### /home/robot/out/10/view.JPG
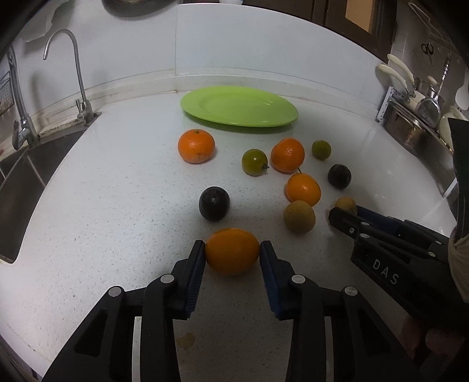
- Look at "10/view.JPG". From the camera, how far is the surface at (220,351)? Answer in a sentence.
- The surface at (220,351) has a depth from the camera of 0.087 metres.
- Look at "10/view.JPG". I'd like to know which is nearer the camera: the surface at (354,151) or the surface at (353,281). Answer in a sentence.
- In the comparison between the surface at (354,151) and the surface at (353,281), the closer to the camera is the surface at (353,281).
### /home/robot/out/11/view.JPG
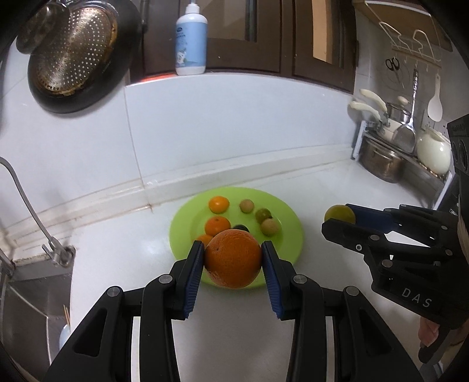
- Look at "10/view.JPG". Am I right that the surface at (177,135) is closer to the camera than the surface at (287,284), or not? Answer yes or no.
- No.
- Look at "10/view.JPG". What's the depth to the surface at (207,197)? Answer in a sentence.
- The surface at (207,197) is at a depth of 0.141 metres.
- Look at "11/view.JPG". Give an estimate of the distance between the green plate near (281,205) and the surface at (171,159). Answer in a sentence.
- Measured in 3D, the distance from the green plate near (281,205) to the surface at (171,159) is 0.235 metres.
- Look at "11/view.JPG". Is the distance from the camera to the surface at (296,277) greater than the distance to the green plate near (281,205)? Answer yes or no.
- No.
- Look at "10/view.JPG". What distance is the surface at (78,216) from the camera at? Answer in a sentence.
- The camera is separated from the surface at (78,216) by 0.138 metres.
